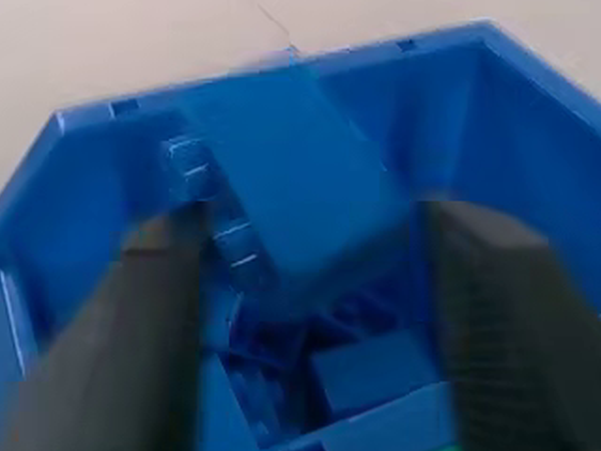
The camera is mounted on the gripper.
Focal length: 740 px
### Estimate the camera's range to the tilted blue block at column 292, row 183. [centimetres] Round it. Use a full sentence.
The range from the camera to the tilted blue block at column 292, row 183 is 10 cm.

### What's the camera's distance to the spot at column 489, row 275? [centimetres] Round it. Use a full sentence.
Seen from the camera, the spot at column 489, row 275 lies at a depth of 8 cm.

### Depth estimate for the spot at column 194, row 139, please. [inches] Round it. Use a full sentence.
The depth of the spot at column 194, row 139 is 4 in.

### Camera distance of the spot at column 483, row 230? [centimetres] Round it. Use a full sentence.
The camera is separated from the spot at column 483, row 230 by 9 cm.

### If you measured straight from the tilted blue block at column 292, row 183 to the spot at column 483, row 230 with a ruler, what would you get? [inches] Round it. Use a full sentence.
The distance of the tilted blue block at column 292, row 183 from the spot at column 483, row 230 is about 1 in.

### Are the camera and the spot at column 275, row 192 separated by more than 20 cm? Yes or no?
no

